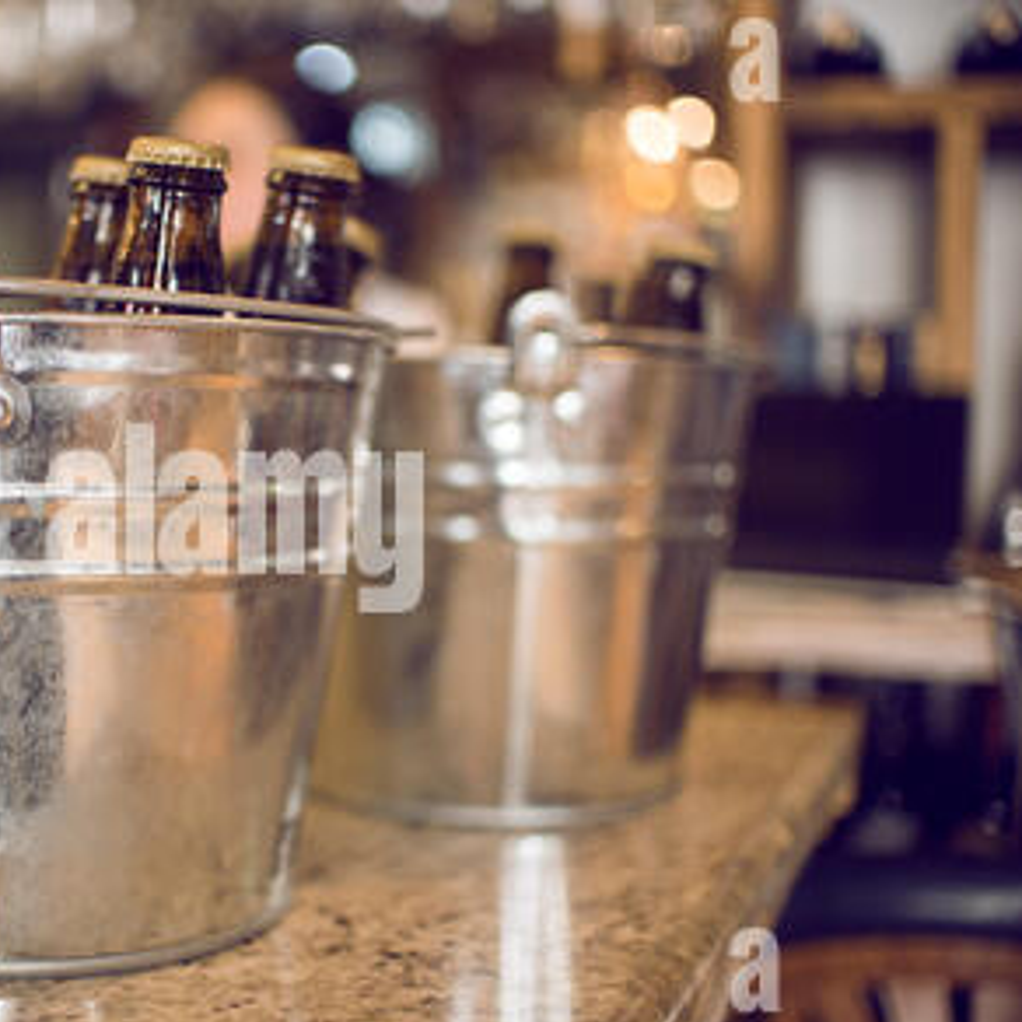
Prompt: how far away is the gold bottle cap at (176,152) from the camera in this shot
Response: Approximately 0.667 m.

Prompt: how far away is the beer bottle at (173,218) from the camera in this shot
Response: Approximately 0.689 m.

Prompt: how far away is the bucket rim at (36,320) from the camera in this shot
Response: Approximately 0.618 m.

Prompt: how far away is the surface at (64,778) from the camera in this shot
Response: Approximately 0.647 m.

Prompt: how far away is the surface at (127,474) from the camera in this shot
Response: Approximately 0.637 m.

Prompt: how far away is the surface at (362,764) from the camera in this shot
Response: Approximately 0.884 m.

